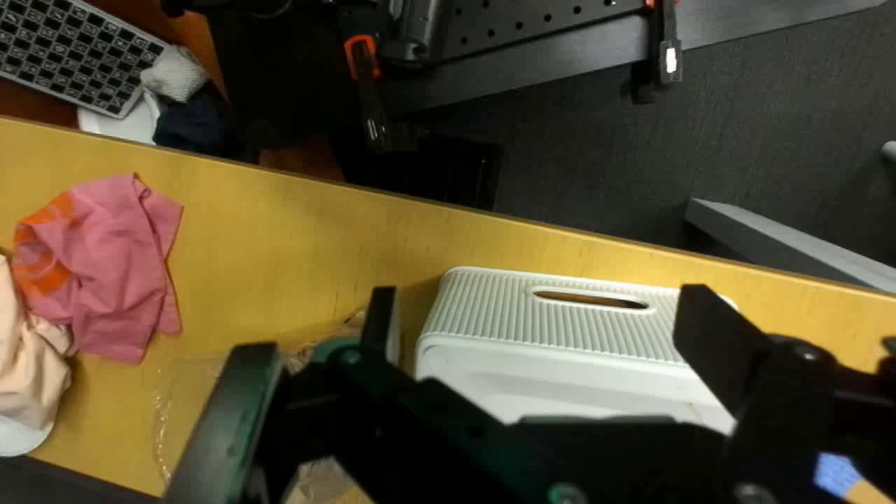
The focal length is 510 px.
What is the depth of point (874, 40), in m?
1.047
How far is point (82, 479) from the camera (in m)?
0.693
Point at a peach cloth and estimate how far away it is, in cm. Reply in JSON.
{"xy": [36, 341], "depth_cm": 59.3}
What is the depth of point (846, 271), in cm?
56.0
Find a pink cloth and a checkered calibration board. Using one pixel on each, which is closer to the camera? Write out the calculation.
Pink cloth: at (94, 240), depth ≈ 55.8 cm
Checkered calibration board: at (75, 53), depth ≈ 76.0 cm
Depths: 55.8 < 76.0
Closer: pink cloth
